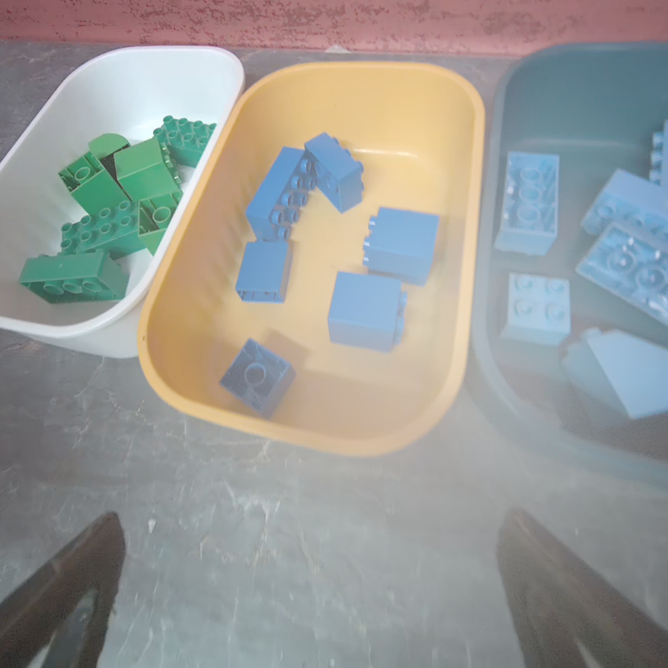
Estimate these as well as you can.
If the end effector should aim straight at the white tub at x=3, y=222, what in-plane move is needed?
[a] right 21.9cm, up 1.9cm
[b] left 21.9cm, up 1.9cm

[b]

